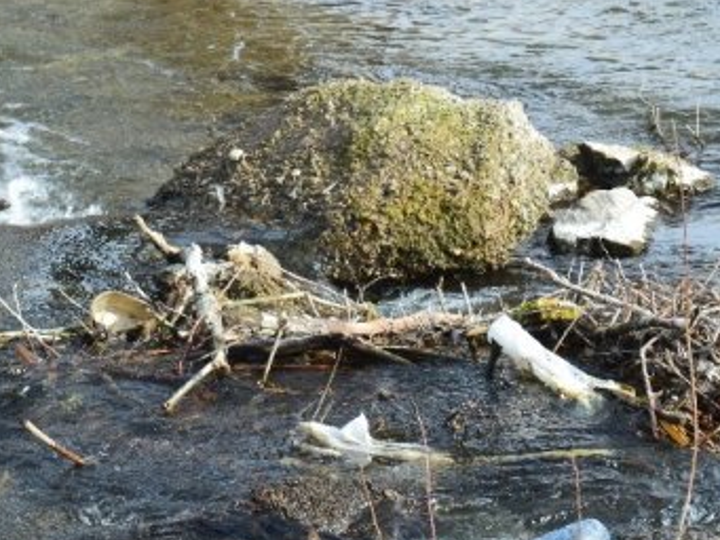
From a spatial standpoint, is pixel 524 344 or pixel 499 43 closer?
pixel 524 344

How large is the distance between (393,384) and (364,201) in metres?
1.41

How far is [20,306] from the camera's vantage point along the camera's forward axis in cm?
775

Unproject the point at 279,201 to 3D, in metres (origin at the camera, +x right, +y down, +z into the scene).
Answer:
(-0.36, -0.31, 8.28)

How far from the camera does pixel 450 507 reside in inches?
228

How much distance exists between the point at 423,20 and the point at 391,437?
628 centimetres

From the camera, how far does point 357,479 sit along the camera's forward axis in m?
5.90

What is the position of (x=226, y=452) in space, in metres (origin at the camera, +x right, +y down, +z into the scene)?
(-0.46, 0.63, 6.25)

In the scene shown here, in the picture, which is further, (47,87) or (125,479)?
(47,87)

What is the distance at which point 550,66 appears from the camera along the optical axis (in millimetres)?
11004

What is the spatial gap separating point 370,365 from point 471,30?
5.37m

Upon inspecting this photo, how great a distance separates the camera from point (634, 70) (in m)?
10.8

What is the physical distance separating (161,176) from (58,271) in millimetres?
1354

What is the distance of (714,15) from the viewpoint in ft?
38.2

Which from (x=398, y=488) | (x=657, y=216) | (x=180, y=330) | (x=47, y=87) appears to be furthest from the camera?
(x=47, y=87)

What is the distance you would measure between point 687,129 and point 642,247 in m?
1.81

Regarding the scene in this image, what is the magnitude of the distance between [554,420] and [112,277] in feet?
8.22

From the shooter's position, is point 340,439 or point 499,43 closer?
point 340,439

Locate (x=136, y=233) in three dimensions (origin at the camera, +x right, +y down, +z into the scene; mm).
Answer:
(-1049, -172, 8552)

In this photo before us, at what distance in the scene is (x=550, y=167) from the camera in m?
8.73

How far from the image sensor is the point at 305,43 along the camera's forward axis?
1178 cm

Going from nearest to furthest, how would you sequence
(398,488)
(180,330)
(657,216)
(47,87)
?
(398,488)
(180,330)
(657,216)
(47,87)

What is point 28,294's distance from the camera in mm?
7922
